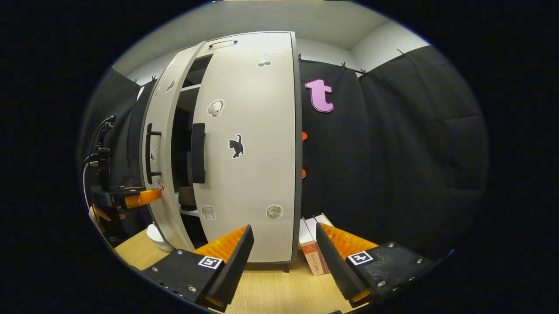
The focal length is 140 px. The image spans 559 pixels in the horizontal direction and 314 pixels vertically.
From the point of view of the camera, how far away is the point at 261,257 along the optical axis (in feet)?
1.105

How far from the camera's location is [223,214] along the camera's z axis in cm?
31.2

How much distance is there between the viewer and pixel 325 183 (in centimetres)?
76.7

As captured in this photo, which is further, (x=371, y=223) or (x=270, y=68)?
(x=371, y=223)

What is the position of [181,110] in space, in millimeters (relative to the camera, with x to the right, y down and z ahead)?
(-473, -272, 505)

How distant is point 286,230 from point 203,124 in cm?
36.6

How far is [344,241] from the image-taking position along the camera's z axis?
9.3cm

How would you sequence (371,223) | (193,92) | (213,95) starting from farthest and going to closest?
1. (371,223)
2. (193,92)
3. (213,95)

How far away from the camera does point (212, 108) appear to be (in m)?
0.298

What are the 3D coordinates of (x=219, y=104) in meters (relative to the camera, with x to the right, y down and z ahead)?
(-0.153, -0.161, 0.300)

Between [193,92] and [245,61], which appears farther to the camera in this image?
[193,92]

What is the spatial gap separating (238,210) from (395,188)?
2.744 ft

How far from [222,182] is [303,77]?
88.8 cm

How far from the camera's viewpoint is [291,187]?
331 millimetres

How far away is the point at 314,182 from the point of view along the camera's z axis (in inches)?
30.04

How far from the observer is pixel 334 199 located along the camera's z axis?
2.524 feet

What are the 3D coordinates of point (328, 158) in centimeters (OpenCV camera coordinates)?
(27.6, -1.3, 76.9)

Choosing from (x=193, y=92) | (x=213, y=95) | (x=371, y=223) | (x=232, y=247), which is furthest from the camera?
(x=371, y=223)

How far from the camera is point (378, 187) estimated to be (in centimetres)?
73.0

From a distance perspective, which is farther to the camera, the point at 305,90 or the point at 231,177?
the point at 305,90

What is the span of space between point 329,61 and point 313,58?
0.138 meters

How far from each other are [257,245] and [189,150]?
606mm

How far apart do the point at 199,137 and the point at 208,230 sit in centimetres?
29.0
